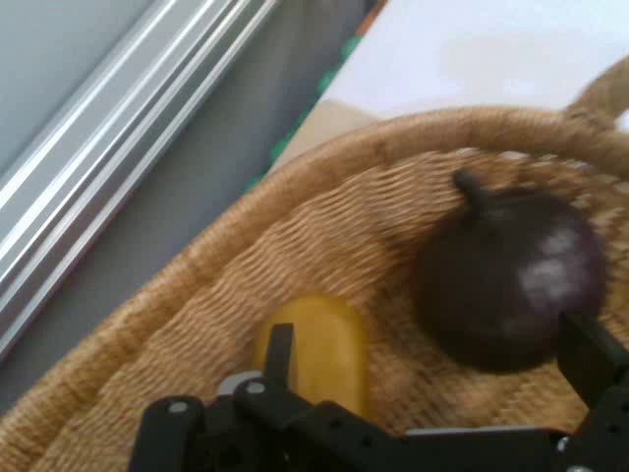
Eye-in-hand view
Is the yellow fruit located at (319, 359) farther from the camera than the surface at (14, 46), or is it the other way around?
The surface at (14, 46)
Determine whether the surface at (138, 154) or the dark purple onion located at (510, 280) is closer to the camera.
The dark purple onion located at (510, 280)
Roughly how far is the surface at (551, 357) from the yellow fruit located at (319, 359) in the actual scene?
Approx. 88 millimetres
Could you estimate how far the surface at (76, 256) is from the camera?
Approx. 464 millimetres
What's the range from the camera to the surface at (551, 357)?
Approx. 227 millimetres
